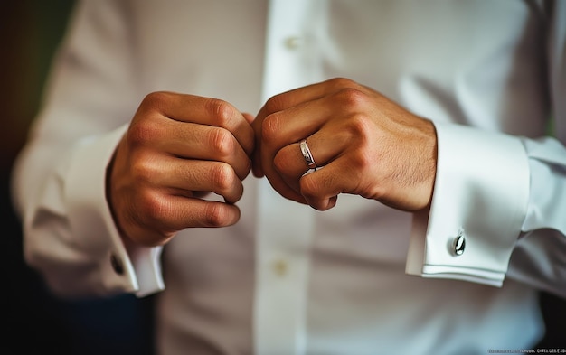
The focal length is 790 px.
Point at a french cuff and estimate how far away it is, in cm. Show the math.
Pixel: (103, 223)
Opposite edges: (80, 144), (139, 295)
Apparent size = √((139 - 80)² + (295 - 144)²) = 162 px
Physical size ≈ 10.0 cm
Depth = focal length × physical size / apparent size = 790 × 10.0 / 162 = 48.8 cm
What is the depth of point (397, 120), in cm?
41.5
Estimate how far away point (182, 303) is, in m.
0.575
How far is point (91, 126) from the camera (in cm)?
59.4
